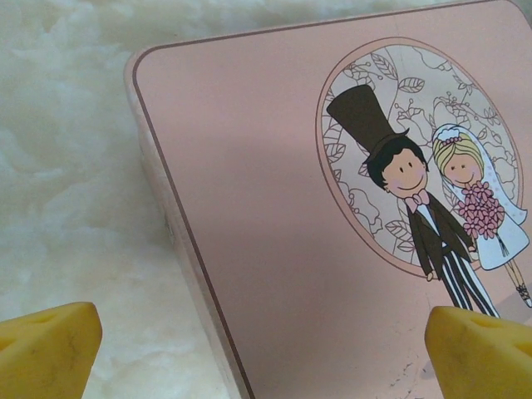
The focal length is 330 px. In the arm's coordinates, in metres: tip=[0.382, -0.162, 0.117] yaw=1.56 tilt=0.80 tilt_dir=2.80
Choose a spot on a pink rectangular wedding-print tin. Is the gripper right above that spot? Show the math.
Pink rectangular wedding-print tin: pixel (250, 209)
Spot straight below the gripper: (246, 318)
Offset right in the image ≈ 0.001 m
Offset up in the image ≈ 0.037 m
Image right, in the arm's axes = (cos(yaw), sin(yaw)) = (cos(1.56), sin(1.56)) = (0.011, 1.000)
Image up, in the arm's axes = (-sin(yaw), cos(yaw)) = (-1.000, 0.011)
Move = offset right * image right + offset up * image up = 0.001 * (0.011, 1.000) + 0.037 * (-1.000, 0.011) = (-0.037, 0.001) m
New position = tip + move = (0.382, -0.162) + (-0.037, 0.001) = (0.345, -0.161) m
Distance to move = sqrt((-0.037)^2 + 0.001^2) = 0.037 m
Lined up (within 0.02 m)? 0.037 >= 0.02, so no
